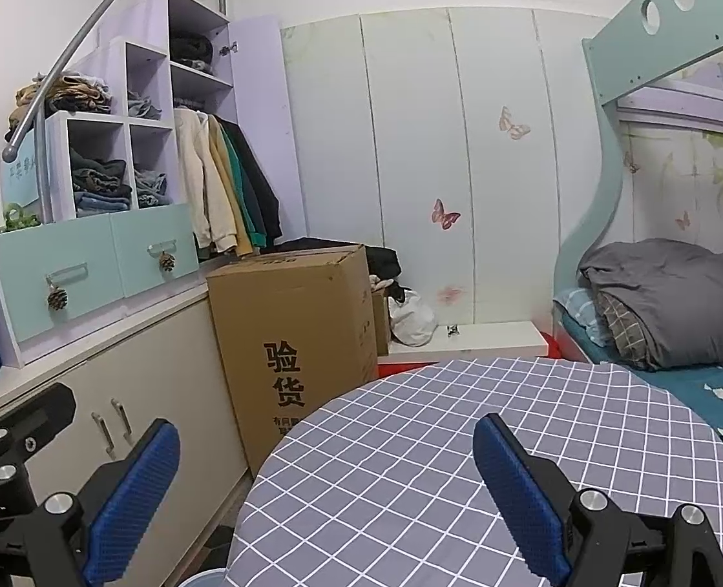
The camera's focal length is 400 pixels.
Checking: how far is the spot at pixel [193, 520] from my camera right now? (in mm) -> Roughly 983mm from the viewpoint.
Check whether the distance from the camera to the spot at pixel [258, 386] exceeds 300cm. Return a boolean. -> False
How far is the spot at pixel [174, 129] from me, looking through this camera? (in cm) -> Roughly 119.5cm from the viewpoint.
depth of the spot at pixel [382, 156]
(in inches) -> I'd estimate 65.7in.
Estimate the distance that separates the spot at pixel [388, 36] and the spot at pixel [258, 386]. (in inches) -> That's roughly 61.3in.
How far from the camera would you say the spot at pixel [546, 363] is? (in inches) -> Around 23.5in.
